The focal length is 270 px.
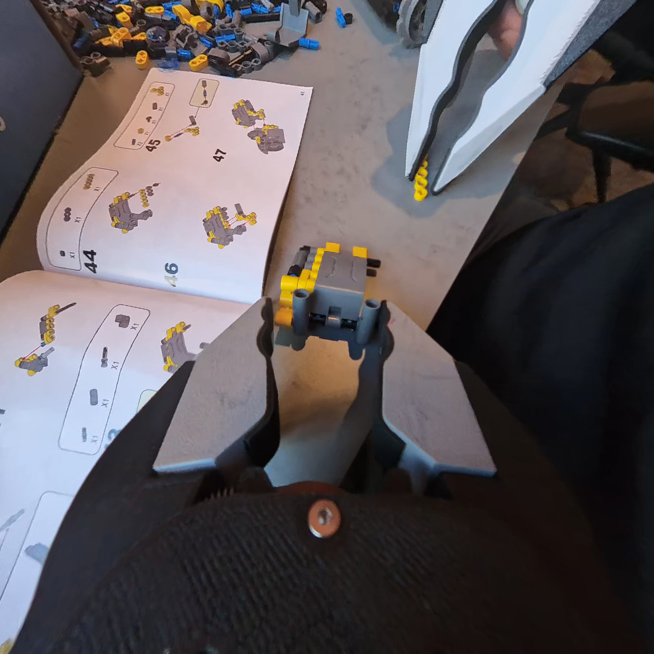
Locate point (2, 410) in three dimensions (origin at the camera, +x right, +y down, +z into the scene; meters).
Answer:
(-0.145, 0.037, 0.123)

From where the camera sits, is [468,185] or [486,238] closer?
[468,185]

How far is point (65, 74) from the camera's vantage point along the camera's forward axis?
0.192 m

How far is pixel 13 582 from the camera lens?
112mm

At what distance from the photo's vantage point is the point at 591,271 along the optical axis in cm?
13.6

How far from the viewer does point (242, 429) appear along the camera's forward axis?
0.229 ft

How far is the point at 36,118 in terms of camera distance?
17.6 cm

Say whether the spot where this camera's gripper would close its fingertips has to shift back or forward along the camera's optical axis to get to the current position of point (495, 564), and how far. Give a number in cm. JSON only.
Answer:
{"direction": "back", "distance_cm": 10.8}

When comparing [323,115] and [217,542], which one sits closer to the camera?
[217,542]

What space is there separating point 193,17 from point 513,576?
36.7cm

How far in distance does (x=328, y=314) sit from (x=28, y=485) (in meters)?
0.152

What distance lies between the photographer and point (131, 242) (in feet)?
0.497

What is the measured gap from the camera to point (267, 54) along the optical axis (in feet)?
0.698

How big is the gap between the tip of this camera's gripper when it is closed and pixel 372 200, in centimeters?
8.0

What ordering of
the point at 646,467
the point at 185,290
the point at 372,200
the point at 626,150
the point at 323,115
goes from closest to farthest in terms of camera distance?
the point at 646,467
the point at 185,290
the point at 372,200
the point at 323,115
the point at 626,150

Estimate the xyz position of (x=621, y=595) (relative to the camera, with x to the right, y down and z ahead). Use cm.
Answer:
(9.7, 8.8, 9.0)

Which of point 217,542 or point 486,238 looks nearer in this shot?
point 217,542

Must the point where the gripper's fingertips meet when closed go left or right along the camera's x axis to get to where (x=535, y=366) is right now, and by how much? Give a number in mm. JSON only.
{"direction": "right", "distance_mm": 101}

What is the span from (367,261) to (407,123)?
0.125 metres

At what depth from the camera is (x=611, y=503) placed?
0.317ft

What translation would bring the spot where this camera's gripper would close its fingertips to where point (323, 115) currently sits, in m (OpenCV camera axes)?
(-0.002, -0.140, 0.049)

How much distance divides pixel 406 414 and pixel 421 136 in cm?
16.8

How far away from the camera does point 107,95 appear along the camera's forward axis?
203mm

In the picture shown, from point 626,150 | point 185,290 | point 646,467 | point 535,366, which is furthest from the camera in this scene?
point 626,150

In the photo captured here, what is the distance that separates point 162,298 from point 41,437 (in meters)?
0.080

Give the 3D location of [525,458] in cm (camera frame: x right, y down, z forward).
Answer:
(4.6, 3.0, 6.4)

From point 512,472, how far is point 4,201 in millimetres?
275
